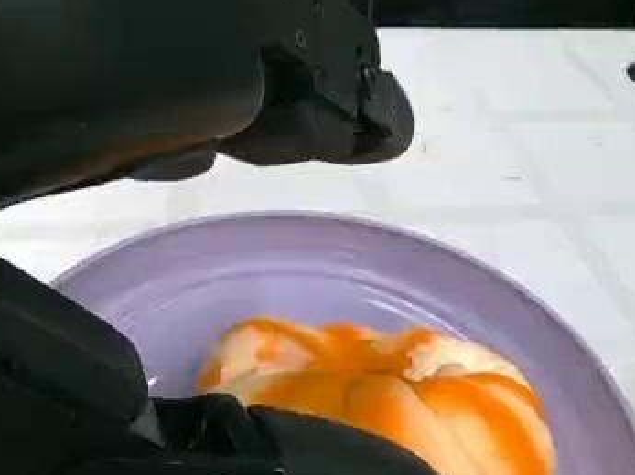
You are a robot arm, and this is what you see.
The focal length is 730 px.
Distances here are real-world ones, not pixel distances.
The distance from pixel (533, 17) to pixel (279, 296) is 536 mm.
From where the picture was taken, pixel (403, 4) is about 684 mm away.
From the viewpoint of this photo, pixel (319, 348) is 220 mm away.
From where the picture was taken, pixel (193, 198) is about 337 mm away.
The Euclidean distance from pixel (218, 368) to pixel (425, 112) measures 258 mm.
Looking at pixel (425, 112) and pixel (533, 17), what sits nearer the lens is pixel (425, 112).
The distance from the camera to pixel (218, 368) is 213 mm.
